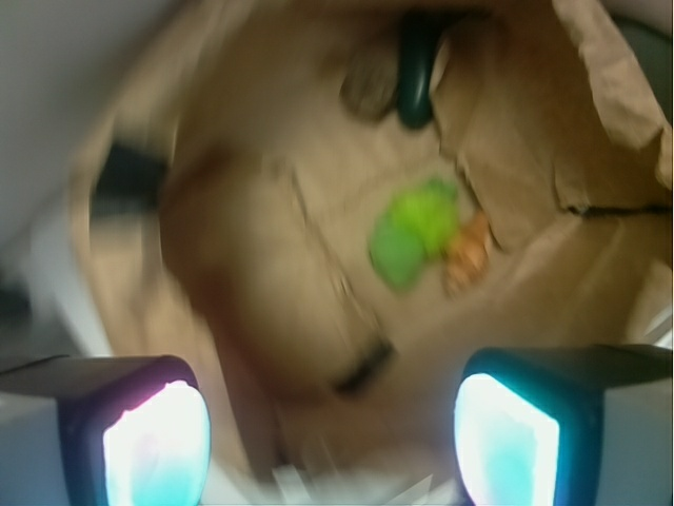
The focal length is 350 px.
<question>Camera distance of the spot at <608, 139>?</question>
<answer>about 15 cm</answer>
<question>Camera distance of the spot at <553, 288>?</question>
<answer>about 20 cm</answer>
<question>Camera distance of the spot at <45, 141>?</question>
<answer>about 19 cm</answer>
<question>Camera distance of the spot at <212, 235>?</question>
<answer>about 23 cm</answer>
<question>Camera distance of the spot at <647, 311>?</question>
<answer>about 13 cm</answer>
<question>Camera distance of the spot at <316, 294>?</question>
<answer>about 23 cm</answer>
